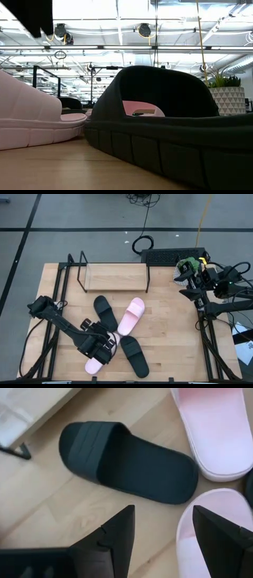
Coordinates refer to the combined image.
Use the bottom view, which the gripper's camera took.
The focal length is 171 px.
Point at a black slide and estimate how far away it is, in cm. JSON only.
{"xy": [128, 467], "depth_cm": 26.3}
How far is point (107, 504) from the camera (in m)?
0.280
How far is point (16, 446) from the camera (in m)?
0.299
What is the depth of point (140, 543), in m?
0.256
